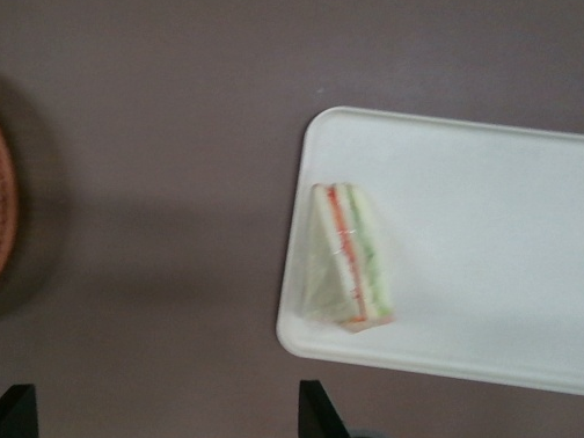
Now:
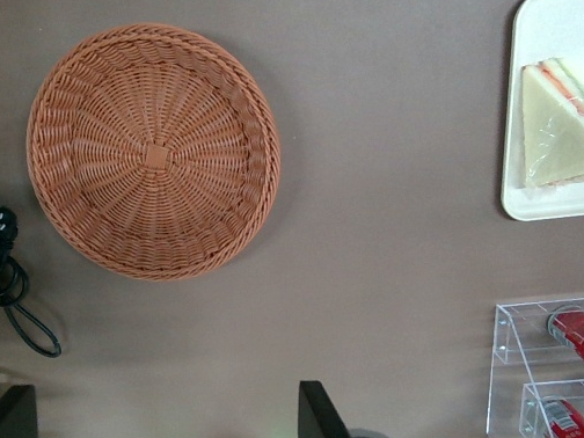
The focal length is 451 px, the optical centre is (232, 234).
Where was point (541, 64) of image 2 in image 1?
[333, 186]
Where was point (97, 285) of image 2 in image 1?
out of view
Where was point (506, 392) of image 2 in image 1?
out of view
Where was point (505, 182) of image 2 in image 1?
[283, 307]
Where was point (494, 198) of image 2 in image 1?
[273, 321]
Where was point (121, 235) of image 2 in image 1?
out of view
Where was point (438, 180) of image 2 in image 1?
[213, 286]
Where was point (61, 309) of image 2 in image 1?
out of view
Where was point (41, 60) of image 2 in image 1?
out of view
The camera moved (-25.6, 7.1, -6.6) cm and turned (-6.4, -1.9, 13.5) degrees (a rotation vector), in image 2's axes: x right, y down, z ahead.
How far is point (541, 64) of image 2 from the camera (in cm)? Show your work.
Same point in image 1: (333, 186)
Lens distortion: small
Corrected for the turn = (333, 186) rotated by (6.4, 1.9, -13.5) degrees = (331, 109)
Shift in x = 331 - 541 = -210 px
Pixels from centre = 331 - 232 = 99 px
Depth = (focal length * move right - pixels from centre * move ahead) / shift = (451 * (-25.6) - 99 * (-6.6)) / (-210) = (-11545.6 - (-653.4)) / (-210) = -10892.2 / (-210) = 51.9 cm
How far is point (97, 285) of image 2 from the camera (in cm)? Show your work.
Same point in image 1: out of view, so can't triangulate
Estimated depth ~ 62.8 cm
